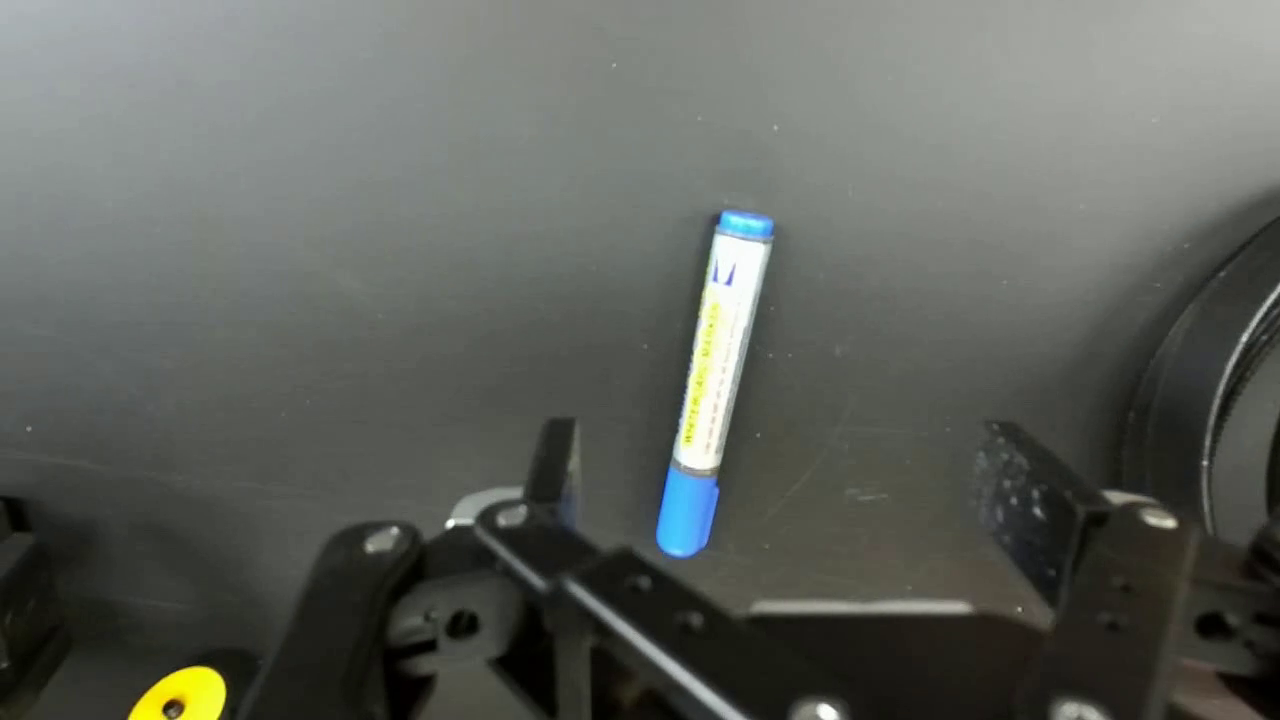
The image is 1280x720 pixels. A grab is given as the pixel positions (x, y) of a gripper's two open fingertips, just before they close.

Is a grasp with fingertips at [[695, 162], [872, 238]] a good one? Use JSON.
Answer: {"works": false, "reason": "slips"}

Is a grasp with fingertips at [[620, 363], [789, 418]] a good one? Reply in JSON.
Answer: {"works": true}

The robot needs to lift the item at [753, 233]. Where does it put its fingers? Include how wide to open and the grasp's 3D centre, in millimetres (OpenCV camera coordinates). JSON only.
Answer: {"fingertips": [[653, 380], [760, 394]], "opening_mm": 39, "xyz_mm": [22, 9, 263]}

